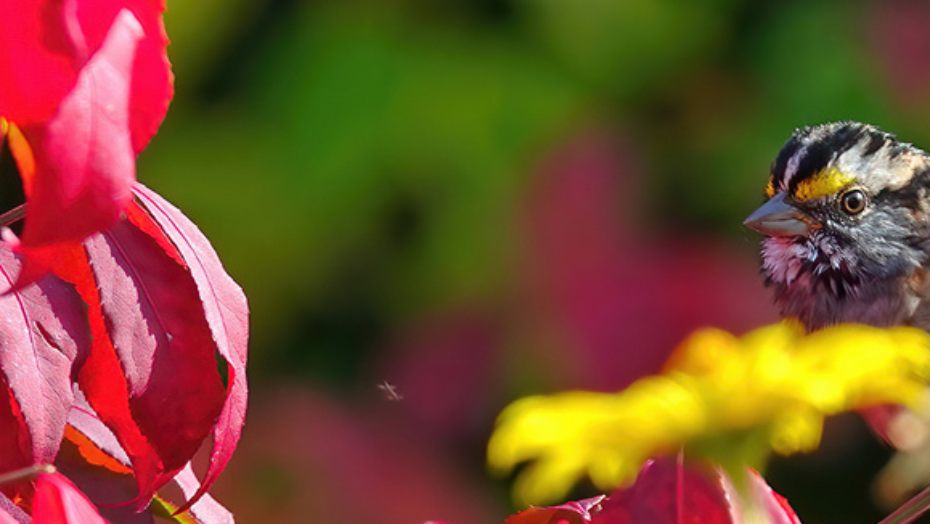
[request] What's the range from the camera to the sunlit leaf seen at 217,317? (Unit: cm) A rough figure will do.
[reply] 40 centimeters
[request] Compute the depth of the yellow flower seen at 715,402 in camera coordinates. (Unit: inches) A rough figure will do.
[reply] 12 inches
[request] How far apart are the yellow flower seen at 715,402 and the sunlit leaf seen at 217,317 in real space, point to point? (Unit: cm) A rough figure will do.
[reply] 13 centimeters
